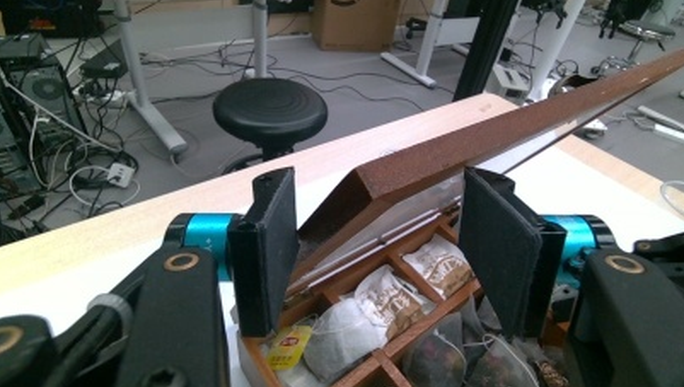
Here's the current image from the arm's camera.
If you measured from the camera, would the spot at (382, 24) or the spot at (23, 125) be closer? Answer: the spot at (23, 125)
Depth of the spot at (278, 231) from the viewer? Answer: about 9.0 centimeters
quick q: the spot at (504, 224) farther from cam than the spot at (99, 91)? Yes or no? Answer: no
